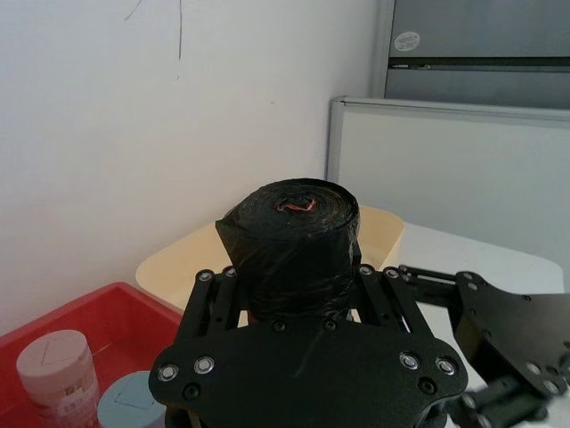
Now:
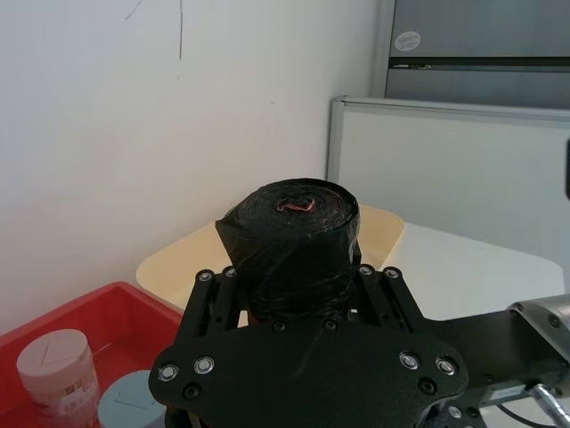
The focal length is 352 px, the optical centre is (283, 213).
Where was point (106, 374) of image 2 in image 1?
[106, 374]
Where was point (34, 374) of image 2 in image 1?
[34, 374]
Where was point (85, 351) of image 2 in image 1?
[84, 352]
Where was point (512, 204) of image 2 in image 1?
[512, 204]
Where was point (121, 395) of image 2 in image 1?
[120, 395]
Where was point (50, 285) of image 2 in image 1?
[50, 286]
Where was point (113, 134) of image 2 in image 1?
[113, 134]
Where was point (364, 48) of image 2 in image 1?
[364, 48]
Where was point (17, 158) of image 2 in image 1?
[16, 159]
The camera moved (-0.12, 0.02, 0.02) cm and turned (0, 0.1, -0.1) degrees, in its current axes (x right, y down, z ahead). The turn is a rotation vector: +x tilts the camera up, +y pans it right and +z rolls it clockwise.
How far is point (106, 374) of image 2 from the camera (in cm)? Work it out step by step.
Match in image 1: (106, 374)
Lens distortion: small
Without the rotation = (106, 374) rotated by (0, -0.1, 0.1) degrees = (105, 374)
Disparity in x = 105 − 106 = -1 px, too small to triangulate
Depth ≈ 36.3 cm
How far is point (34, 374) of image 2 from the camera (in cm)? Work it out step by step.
Match in image 1: (34, 374)
Lens distortion: small
Without the rotation = (34, 374) rotated by (0, -0.1, 0.1) degrees = (33, 374)
Disparity in x = 33 − 34 = -1 px, too small to triangulate
Depth ≈ 26.3 cm
